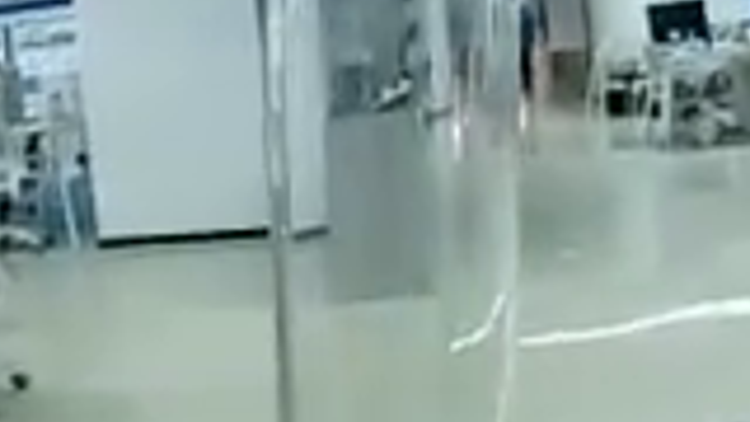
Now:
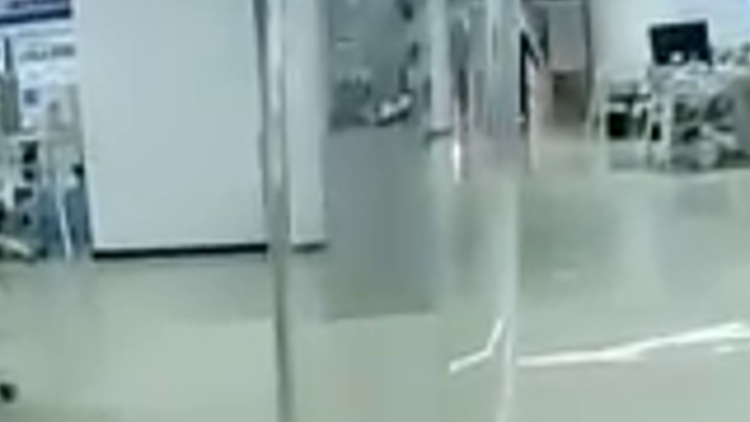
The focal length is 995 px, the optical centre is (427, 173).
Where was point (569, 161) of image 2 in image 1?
[569, 140]
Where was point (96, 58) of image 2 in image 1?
[97, 46]
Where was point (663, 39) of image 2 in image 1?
[660, 17]
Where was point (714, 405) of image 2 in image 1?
[716, 382]
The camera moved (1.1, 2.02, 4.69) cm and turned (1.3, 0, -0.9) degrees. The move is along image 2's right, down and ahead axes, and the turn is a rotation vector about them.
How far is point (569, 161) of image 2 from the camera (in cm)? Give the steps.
In image 1: (569, 140)
Lens distortion: small
Without the rotation = (569, 140) rotated by (-1.3, 0, 0.9) degrees = (569, 165)
Shift in y = 165 - 161 = 4 px, too small to triangulate
Depth ≈ 573.7 cm
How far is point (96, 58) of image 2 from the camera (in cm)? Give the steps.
In image 1: (97, 46)
Lens distortion: too large to triangulate
Depth ≈ 486.2 cm
